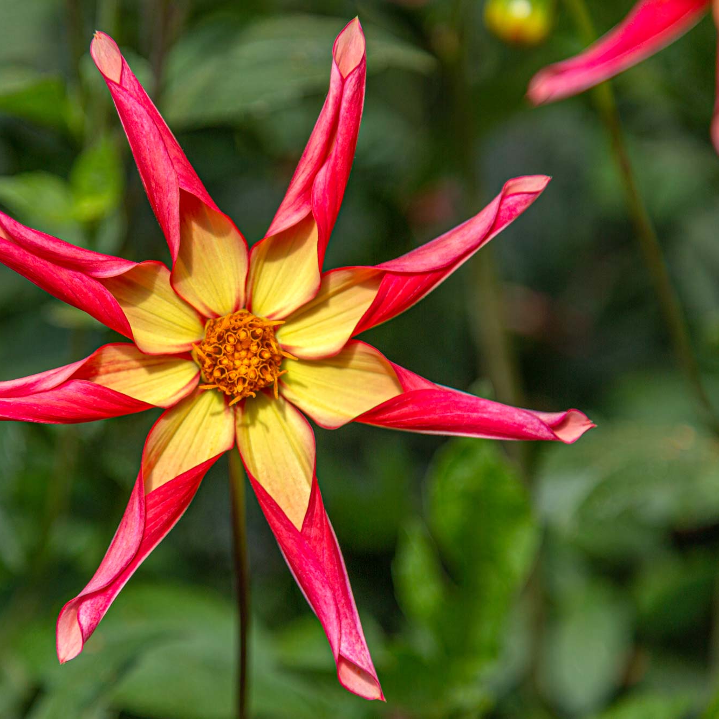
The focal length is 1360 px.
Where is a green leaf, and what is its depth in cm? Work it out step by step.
Pixel: (481, 517)
Opposite edges: (458, 440), (504, 590)
Span in pixels = √((504 - 458)² + (590 - 440)²) = 157 px
Real span ≈ 3.6 cm
Distance = focal length × real span / span in pixels = 1360 × 3.6 / 157 = 31.2 cm
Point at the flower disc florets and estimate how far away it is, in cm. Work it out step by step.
Pixel: (239, 355)
Opposite edges: (198, 365), (278, 344)
Span in pixels = √((278 - 198)² + (365 - 344)²) = 83 px
Real span ≈ 1.6 cm
Distance = focal length × real span / span in pixels = 1360 × 1.6 / 83 = 26.2 cm
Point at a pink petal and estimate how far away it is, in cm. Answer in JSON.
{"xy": [52, 394], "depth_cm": 23.1}
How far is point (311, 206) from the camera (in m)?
0.244
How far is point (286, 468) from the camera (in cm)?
25.5
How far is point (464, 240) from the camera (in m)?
0.231
